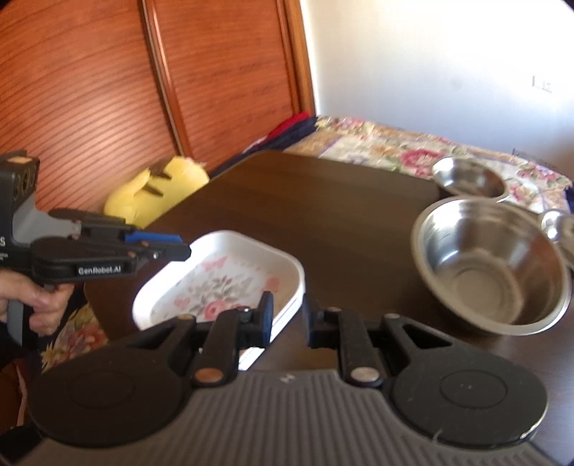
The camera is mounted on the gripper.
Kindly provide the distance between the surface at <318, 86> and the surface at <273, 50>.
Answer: I get 1166 mm.
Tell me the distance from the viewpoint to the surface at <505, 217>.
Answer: Maybe 217 mm.
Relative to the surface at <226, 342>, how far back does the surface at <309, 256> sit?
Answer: My estimate is 238 mm.
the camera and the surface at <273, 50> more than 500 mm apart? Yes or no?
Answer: Yes
